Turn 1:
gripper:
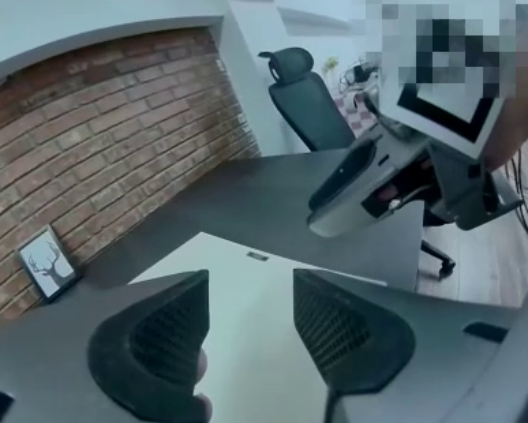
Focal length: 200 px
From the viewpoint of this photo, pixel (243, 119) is 102 centimeters away.
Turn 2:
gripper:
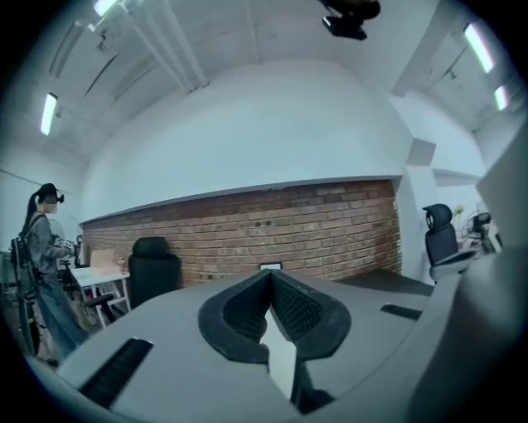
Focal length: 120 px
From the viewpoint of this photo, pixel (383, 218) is 72 centimeters away.
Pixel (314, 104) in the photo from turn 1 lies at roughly 82 centimeters from the camera.
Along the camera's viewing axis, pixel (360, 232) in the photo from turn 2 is 74 centimeters out.
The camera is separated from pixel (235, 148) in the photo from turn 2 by 78 centimeters.
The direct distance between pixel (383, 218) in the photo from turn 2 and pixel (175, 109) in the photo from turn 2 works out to 221 centimeters.
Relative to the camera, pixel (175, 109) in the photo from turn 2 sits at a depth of 97 centimeters.
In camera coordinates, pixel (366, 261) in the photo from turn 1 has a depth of 27 centimeters.
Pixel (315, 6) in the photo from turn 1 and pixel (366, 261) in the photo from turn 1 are 210 centimeters apart.
